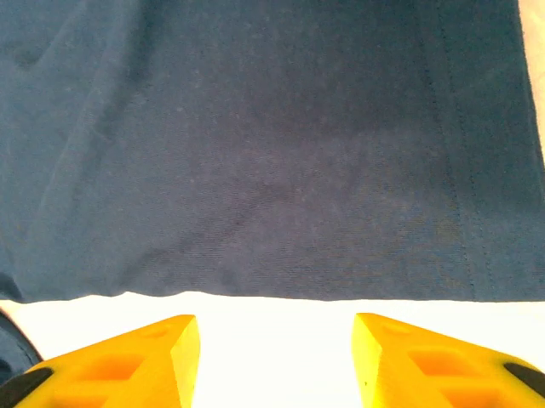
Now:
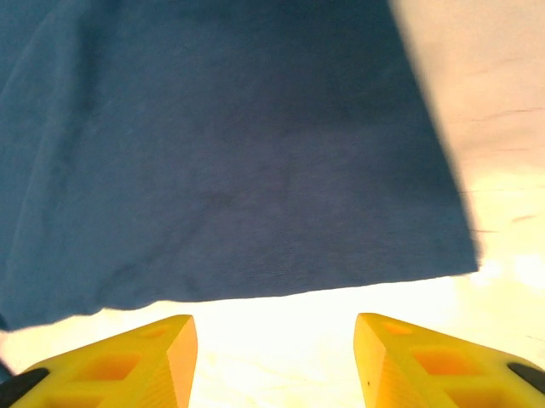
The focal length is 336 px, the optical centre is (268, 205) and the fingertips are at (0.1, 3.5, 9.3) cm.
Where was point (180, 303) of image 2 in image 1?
[214, 296]
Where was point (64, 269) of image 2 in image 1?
[89, 246]
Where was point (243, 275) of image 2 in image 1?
[279, 275]
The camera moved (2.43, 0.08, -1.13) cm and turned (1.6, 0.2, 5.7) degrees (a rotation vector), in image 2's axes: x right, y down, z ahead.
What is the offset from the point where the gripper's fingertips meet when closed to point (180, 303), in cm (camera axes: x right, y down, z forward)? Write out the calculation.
Same point in image 1: (214, 296)
Lens distortion: small
Corrected for the turn = (214, 296) rotated by (-1.6, -0.2, -5.7) degrees = (222, 311)
Parallax in x = 222 - 180 = 42 px
Pixels from centre = 222 - 268 = -46 px
Depth = (focal length · move right - pixels from centre · move ahead) / parallax = (336 · 2.43 - (-46) · (-1.13)) / 42 = (816.48 - 51.98) / 42 = 764.5 / 42 = 18.2 cm
Right of the camera = (x - centre x) · depth / focal length = (180 - 268) · 18.2 / 336 = -4.8 cm
Down from the camera = (y - centre y) · depth / focal length = (303 - 205) · 18.2 / 336 = 5.3 cm
Offset = (right, down, depth) - fingertips = (-4.8, 5.3, 18.2) - (0.1, 3.5, 9.3) = (-4.9, 1.8, 8.9) cm
Between the fingers? no
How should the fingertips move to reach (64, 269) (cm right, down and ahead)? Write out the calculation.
Same point in image 1: (89, 246)
Lens distortion: small
Corrected for the turn = (89, 246) rotated by (-1.6, -0.2, -5.7) degrees = (92, 273)
Parallax in x = 92 - 64 = 28 px
Pixels from centre = 92 - 268 = -176 px
Depth = (focal length · move right - pixels from centre · move ahead) / parallax = (336 · 2.43 - (-176) · (-1.13)) / 28 = (816.48 - 198.88) / 28 = 617.6 / 28 = 22.1 cm
Right of the camera = (x - centre x) · depth / focal length = (64 - 268) · 22.1 / 336 = -13.4 cm
Down from the camera = (y - centre y) · depth / focal length = (269 - 205) · 22.1 / 336 = 4.2 cm
Offset = (right, down, depth) - fingertips = (-13.4, 4.2, 22.1) - (0.1, 3.5, 9.3) = (-13.5, 0.7, 12.8) cm
Between the fingers? no
